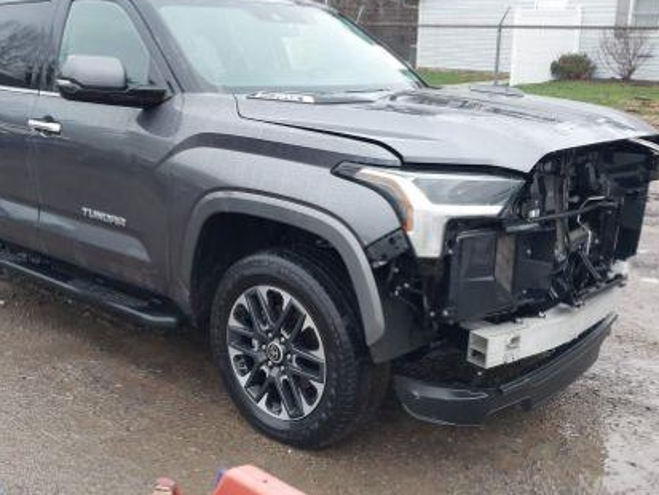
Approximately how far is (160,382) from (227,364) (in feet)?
2.17

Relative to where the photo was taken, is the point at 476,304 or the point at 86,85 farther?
the point at 86,85

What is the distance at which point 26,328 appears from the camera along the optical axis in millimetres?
4903

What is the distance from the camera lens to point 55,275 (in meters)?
4.56

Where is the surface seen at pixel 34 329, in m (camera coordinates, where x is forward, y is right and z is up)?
(4.88, -1.75, -0.49)

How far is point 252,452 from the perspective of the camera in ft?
11.5

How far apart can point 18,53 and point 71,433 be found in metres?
2.31

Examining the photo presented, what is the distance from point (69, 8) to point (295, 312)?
226cm

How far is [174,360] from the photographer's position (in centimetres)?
450

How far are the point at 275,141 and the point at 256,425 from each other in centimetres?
124

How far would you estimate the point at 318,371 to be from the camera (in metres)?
3.34

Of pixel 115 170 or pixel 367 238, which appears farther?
pixel 115 170

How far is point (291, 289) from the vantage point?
3.32 m

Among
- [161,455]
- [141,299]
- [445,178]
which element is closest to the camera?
[445,178]

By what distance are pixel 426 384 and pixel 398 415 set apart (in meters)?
0.83

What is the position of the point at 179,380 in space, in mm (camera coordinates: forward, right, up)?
(4229, -765, -680)

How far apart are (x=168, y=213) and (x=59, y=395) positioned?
43.4 inches

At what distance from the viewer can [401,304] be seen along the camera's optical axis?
3.05 m

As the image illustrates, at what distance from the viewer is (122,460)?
3.43 metres

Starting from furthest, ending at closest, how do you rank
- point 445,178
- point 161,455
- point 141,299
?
point 141,299 → point 161,455 → point 445,178

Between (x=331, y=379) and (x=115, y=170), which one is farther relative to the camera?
(x=115, y=170)

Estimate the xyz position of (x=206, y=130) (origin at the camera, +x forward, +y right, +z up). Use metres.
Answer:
(3.58, -0.53, 0.50)

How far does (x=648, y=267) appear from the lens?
21.3 feet
